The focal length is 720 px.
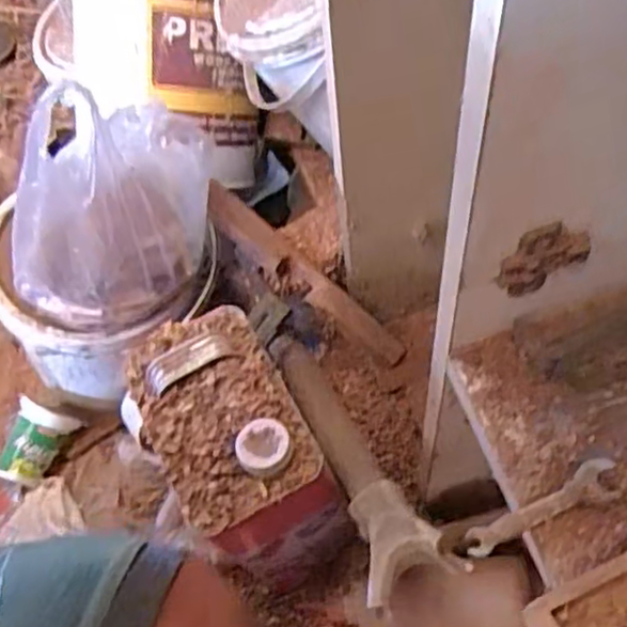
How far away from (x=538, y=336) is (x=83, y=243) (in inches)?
14.74

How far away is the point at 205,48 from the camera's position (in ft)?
2.280

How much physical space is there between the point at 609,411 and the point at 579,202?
11.9cm

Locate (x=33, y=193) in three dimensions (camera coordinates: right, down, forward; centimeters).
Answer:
(-21.3, -8.7, 58.3)

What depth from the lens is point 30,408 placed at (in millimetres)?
802

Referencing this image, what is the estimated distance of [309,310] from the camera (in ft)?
2.247

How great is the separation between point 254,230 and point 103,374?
0.225 m

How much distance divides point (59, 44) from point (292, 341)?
482 millimetres

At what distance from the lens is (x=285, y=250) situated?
26.73 inches

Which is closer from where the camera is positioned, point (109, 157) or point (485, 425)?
point (485, 425)

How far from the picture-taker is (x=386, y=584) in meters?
0.487

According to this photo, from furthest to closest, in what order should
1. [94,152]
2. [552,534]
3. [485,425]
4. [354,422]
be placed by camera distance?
[354,422] > [94,152] > [485,425] > [552,534]

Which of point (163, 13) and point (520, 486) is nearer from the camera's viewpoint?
point (520, 486)

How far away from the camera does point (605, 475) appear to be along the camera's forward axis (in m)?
0.353

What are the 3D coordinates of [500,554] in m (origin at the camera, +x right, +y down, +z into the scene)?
(0.166, 0.214, 0.605)

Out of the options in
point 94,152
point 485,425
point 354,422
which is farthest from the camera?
point 354,422

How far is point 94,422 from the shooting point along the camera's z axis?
0.837 m

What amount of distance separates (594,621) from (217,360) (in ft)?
1.112

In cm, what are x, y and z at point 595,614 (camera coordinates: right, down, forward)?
(13.0, 13.9, 31.0)

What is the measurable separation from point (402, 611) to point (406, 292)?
31.0 cm

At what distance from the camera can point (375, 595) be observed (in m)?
0.479

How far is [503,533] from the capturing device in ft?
1.155

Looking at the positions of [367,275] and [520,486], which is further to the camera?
[367,275]
